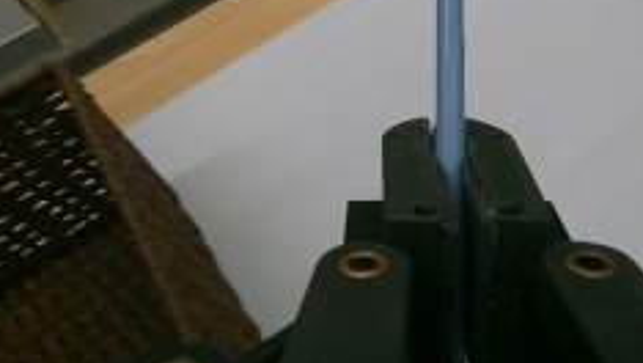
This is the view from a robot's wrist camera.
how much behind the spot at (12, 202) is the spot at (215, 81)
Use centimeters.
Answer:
around 9.7 cm
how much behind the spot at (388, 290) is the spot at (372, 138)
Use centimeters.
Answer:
around 31.0 cm
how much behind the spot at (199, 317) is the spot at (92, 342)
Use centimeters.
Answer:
around 12.9 cm
